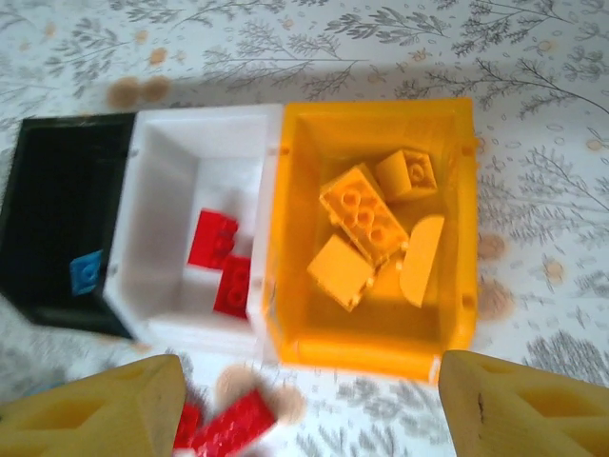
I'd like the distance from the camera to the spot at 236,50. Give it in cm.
37.0 cm
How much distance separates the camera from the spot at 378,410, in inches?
10.9 in
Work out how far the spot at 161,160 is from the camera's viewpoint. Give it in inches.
12.0 in
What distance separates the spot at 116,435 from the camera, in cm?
6.3 cm
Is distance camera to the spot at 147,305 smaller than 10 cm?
no
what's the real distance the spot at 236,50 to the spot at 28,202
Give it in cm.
23.7 cm
